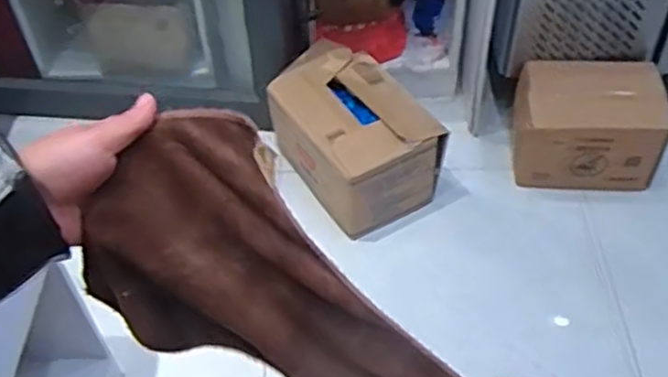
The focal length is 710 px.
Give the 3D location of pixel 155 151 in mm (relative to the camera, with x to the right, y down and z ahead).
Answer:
(-117, -24, 465)

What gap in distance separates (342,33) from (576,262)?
35.25 inches

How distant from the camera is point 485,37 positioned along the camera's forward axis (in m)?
1.929

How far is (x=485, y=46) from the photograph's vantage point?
195.1cm

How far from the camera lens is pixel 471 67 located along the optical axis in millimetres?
2009

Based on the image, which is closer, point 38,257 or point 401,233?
point 38,257

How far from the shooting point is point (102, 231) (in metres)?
0.460

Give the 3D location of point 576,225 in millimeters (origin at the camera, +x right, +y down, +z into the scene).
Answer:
(608, 93, 1786)

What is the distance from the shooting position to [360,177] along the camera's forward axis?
1.609 meters

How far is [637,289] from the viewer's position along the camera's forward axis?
5.604ft

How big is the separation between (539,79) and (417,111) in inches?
14.26

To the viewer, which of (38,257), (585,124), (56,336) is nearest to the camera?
(38,257)

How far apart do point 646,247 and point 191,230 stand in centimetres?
156.6

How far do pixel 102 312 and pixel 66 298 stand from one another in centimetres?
20.6

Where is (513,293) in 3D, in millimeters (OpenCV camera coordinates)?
(430, 251, 1707)

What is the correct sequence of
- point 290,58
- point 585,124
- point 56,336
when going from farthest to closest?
point 290,58 → point 585,124 → point 56,336

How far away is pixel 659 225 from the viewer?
180.1 cm

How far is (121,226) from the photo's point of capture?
0.460 m

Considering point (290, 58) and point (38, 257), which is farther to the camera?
point (290, 58)

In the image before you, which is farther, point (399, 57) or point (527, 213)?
point (399, 57)

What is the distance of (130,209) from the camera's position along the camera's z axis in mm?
458

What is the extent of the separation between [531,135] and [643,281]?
1.450ft

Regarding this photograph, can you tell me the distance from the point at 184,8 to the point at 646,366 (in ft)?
4.784
